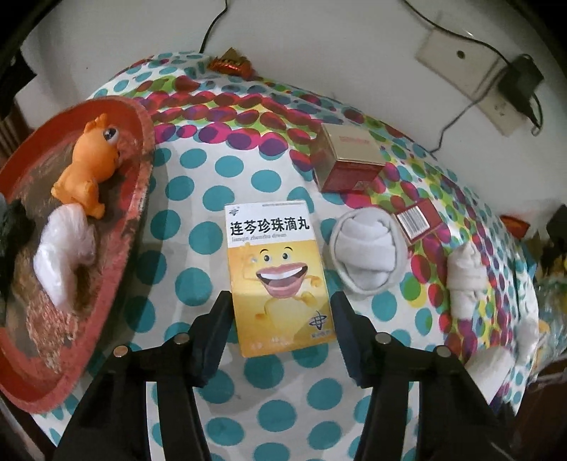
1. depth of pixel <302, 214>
0.129 m
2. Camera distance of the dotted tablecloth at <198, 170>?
0.165 m
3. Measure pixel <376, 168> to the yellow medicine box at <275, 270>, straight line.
0.111 m
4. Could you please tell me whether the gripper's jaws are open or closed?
They are open.
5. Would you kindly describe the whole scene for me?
A table with a colourful polka-dot covering holds a yellow box with a cartoon smiling mouth, surrounded by other small boxes and bundled white items. On the left is a round red container with an orange toy figure and a white bundle inside, and black cables hang against the pale wall at the back. Two dark gripper jaws reach in from the bottom edge.
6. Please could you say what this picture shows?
It shows a black gripper reaching towards a yellow box with a smiling cartoon face on a polka-dot table covering, with assorted small objects around it.
